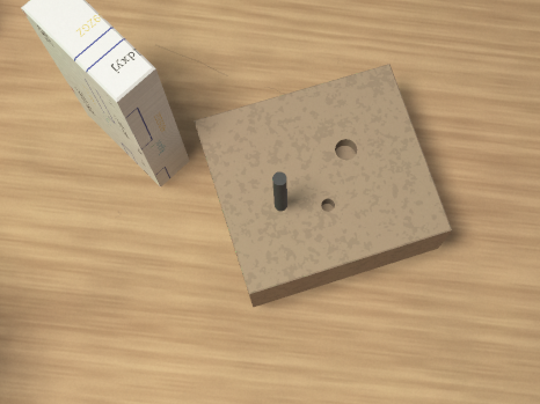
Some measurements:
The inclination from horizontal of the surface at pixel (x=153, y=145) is 90°.
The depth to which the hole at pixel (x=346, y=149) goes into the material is 7 millimetres.
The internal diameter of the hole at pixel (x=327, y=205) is 5 millimetres.
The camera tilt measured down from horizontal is 73°.
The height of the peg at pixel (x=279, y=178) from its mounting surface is 32 millimetres.
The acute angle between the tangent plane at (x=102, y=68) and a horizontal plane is 0°.
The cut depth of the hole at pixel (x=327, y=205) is 7 millimetres.
